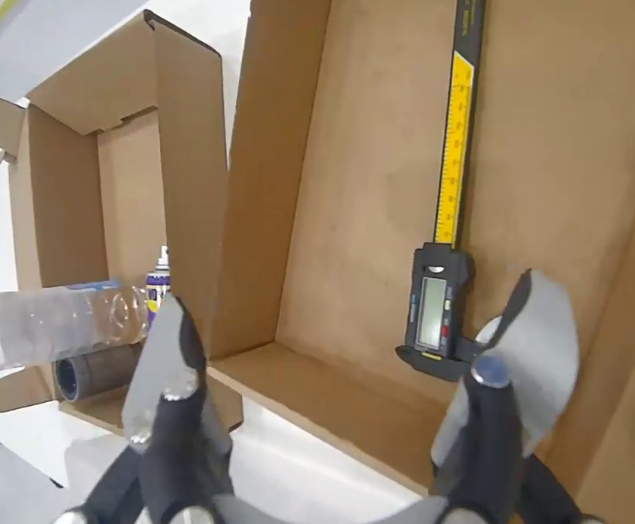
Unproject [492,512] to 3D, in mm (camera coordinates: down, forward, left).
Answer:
(43, 57, -30)

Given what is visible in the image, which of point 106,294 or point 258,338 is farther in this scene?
point 106,294

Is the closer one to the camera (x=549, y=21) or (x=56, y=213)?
(x=549, y=21)

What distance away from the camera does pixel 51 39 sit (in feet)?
7.30

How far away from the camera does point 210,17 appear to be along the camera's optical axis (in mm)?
319

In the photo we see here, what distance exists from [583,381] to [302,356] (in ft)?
0.59

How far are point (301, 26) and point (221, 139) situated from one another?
111 mm

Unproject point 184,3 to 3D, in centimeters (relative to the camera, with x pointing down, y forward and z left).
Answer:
(-22.9, 33.6, 11.8)

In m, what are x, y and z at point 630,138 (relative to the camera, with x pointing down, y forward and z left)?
(-0.060, 0.167, -0.151)

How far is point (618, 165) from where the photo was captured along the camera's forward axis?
170 mm

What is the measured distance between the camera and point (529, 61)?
19.1 cm

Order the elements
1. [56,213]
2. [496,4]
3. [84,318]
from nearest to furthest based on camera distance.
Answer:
[496,4]
[84,318]
[56,213]

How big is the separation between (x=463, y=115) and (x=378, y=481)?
0.24 meters

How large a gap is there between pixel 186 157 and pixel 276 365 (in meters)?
0.17

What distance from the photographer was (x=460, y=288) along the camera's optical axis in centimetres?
19.7

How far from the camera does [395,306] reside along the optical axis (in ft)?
0.77

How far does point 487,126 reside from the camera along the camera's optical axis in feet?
0.67

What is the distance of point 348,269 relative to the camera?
0.25 m

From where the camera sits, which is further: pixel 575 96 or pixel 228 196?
pixel 228 196

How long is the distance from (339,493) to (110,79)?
0.39 metres

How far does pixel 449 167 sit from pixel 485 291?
0.07m

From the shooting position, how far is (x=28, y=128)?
1.242 feet

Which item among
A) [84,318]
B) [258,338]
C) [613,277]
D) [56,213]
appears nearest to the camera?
[613,277]
